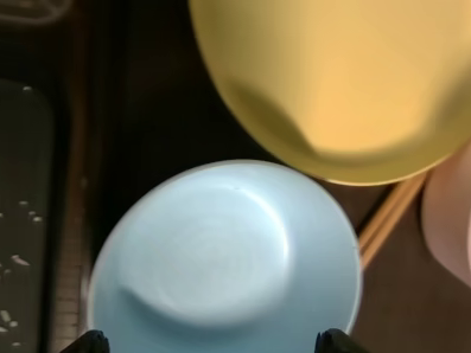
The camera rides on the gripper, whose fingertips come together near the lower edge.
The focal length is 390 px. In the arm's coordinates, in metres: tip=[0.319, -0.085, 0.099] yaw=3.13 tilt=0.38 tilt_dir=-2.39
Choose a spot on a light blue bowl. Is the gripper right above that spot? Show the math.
Light blue bowl: at (226, 290)
Going straight down, the gripper lands at: (152, 242)
Error right in the image ≈ 0.038 m
Error up in the image ≈ -0.031 m
Image right, in the arm's axes = (cos(yaw), sin(yaw)) = (cos(3.13), sin(3.13)) = (-1.000, 0.012)
Image up, in the arm's axes = (-sin(yaw), cos(yaw)) = (-0.012, -1.000)
Move = error right × image right + error up × image up = 0.038 × (-1.000, 0.012) + (-0.031) × (-0.012, -1.000) = (-0.038, 0.031) m
Target = tip + move = (0.319, -0.085) + (-0.038, 0.031) = (0.281, -0.054) m
Length of the move = √((-0.038)² + 0.031²) = 0.049 m
Lined up (within 0.02 m)? 0.049 ≥ 0.02, so no
